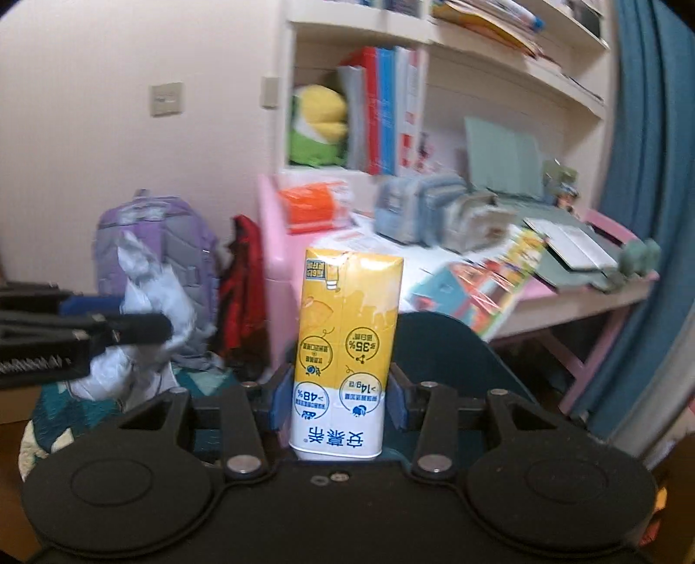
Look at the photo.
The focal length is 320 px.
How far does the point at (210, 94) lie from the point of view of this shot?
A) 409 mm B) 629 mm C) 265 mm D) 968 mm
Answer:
B)
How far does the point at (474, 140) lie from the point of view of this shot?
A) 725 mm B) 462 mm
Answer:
A)
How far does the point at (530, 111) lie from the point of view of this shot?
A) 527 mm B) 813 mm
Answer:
B)
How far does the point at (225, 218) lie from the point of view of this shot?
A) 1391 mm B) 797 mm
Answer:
B)
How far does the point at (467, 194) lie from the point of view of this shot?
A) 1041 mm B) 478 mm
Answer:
B)
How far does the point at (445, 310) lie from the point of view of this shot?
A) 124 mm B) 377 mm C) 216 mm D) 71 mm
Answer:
B)
